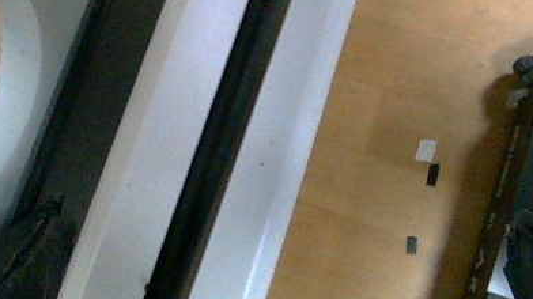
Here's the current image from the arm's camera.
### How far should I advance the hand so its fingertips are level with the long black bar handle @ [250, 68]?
Looks like 9 mm.

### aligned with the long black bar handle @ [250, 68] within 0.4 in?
no

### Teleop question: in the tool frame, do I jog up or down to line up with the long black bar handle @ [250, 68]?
It's up in the gripper's frame.

